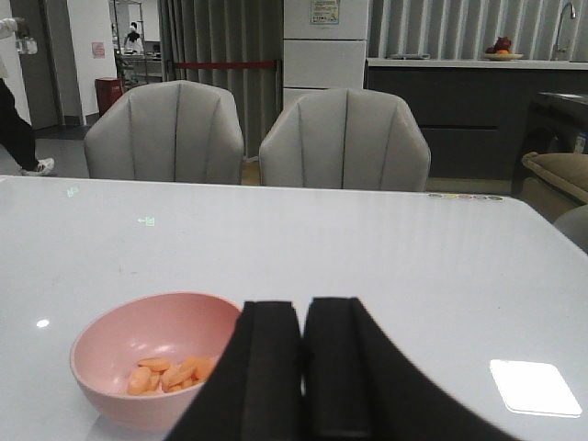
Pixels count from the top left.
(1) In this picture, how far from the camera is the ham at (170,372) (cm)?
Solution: Its depth is about 38.4 cm.
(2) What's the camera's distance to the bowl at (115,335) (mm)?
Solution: 387 mm, roughly.
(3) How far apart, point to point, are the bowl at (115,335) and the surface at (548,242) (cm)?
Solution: I'd say 62.2 cm.
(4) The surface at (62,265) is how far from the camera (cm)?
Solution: The depth is 59.4 cm.
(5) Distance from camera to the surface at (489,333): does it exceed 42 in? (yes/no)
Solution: no
